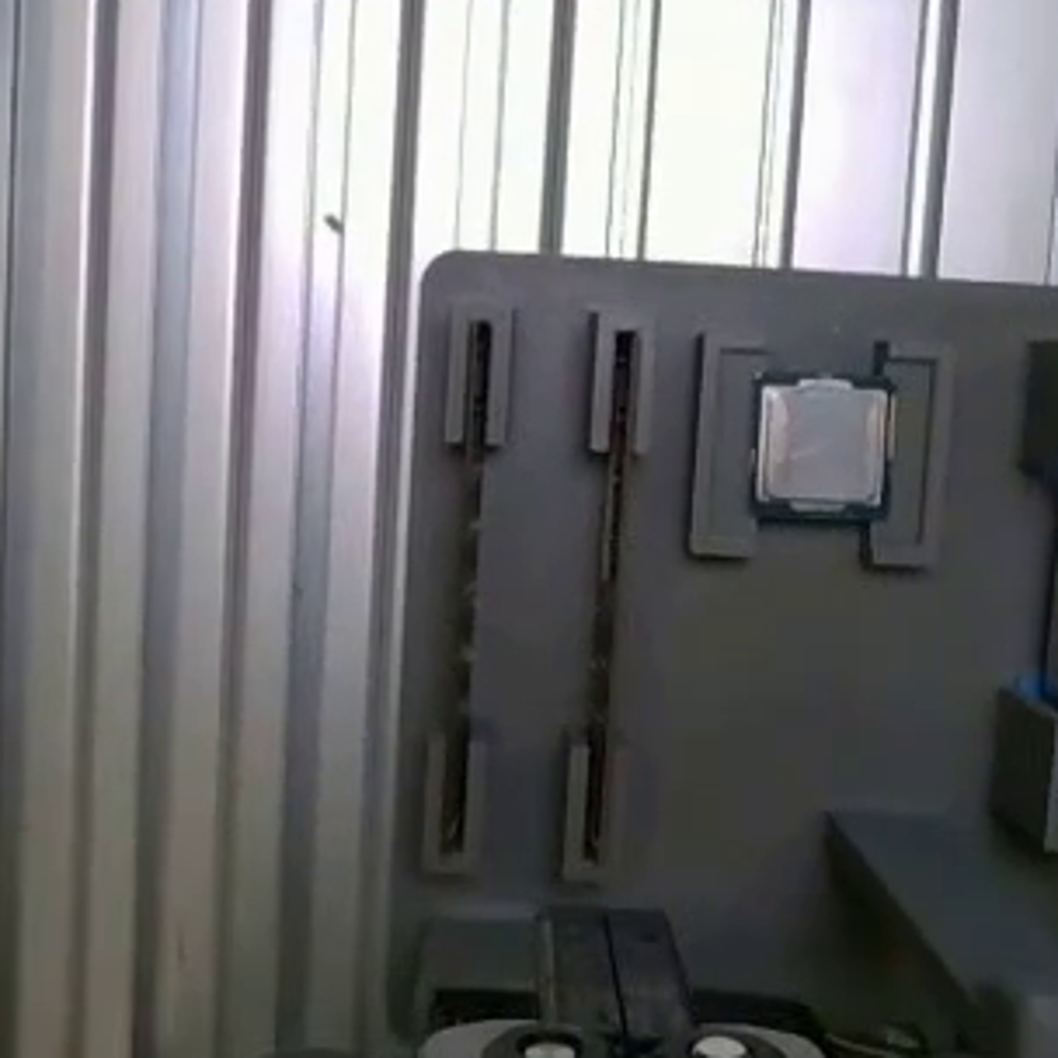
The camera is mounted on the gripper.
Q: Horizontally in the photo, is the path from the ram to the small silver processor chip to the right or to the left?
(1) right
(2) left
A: 1
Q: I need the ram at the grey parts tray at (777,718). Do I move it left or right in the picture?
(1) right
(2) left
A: 1
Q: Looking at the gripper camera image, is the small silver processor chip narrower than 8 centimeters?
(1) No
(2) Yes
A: 2
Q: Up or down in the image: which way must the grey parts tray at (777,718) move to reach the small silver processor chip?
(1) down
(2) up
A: 2
